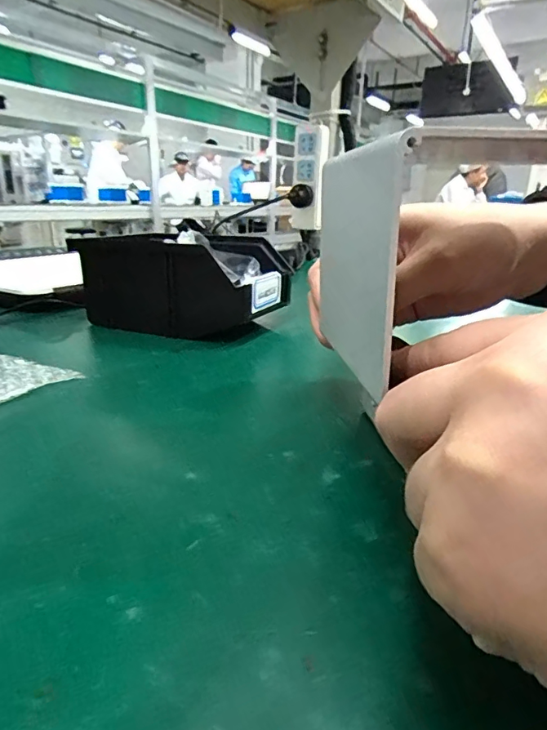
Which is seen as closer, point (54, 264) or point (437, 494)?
point (437, 494)

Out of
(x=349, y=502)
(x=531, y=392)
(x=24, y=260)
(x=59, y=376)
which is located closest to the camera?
(x=531, y=392)

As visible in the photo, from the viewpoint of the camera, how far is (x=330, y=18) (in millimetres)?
795

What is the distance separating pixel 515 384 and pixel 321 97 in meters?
0.854

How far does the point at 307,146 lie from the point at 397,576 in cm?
81.3

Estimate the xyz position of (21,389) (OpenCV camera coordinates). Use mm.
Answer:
(-144, 14, 282)

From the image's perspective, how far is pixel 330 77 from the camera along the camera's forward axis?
820 mm

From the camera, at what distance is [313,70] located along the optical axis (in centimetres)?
84.4

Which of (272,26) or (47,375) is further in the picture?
(272,26)

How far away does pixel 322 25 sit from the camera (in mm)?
801

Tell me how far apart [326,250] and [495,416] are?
0.528ft

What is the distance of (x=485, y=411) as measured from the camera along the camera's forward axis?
10.0 cm

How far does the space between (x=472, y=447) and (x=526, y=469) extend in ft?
0.034

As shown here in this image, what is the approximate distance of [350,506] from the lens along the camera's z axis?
0.617ft

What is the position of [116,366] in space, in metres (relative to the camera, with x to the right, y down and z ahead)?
(-0.108, 0.001, 0.340)

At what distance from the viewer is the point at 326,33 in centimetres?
80.8

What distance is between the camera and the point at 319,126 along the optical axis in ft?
2.715

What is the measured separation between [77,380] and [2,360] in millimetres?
63

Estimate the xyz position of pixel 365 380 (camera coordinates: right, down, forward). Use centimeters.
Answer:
(4.8, 0.8, 25.9)

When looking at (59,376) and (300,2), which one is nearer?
(59,376)

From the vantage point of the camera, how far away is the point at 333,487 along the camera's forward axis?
19.9cm

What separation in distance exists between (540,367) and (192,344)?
0.313 m

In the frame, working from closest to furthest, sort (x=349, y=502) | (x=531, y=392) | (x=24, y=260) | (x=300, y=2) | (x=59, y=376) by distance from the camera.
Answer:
(x=531, y=392), (x=349, y=502), (x=59, y=376), (x=24, y=260), (x=300, y=2)
